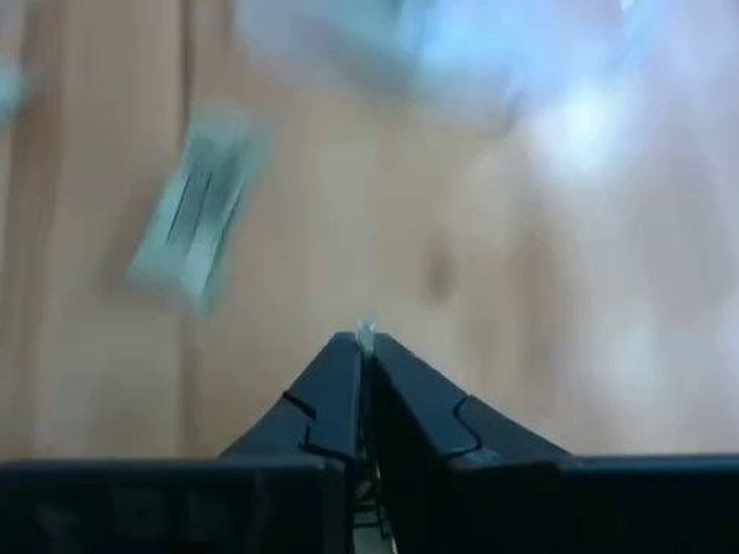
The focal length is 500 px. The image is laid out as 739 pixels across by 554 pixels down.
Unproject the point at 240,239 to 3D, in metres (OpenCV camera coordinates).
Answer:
(-0.037, -0.011, 0.144)

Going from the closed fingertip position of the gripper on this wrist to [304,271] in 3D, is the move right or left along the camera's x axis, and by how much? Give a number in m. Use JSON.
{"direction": "left", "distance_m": 0.021}

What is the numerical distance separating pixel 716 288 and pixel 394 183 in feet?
0.512

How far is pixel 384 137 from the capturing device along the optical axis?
176 millimetres

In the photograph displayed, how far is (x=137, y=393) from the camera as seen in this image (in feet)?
0.397

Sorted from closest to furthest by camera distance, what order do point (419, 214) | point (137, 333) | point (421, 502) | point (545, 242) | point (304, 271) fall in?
point (421, 502)
point (137, 333)
point (304, 271)
point (419, 214)
point (545, 242)

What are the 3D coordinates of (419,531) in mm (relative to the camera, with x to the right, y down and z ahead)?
(7, 37, 74)

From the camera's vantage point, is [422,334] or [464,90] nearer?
[422,334]

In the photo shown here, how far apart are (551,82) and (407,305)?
129 millimetres

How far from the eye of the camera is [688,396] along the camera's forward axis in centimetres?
20.3

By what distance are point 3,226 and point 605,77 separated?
24.7 centimetres

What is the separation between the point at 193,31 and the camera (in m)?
0.155

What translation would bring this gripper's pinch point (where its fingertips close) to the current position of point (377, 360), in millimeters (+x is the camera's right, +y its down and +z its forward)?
(0, -3, -17)

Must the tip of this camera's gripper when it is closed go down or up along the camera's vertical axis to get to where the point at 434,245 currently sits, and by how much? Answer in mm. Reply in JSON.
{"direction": "up", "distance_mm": 29}

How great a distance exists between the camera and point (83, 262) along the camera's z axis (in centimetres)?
12.4

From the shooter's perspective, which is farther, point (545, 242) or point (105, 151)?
point (545, 242)

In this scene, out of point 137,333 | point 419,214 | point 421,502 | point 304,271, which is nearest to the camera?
point 421,502

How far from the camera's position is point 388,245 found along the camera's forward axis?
0.165 m

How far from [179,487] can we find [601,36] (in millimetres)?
278

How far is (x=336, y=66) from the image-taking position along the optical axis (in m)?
0.174

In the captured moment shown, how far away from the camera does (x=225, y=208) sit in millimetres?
135

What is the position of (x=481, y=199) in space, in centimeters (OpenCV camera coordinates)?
(4.0, -2.8, 18.7)

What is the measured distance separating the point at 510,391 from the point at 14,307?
5.73 inches

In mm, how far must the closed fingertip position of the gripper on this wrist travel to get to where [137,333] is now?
63

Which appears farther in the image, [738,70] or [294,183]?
[738,70]

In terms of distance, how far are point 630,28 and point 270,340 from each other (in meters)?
0.243

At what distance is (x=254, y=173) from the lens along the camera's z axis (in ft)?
0.496
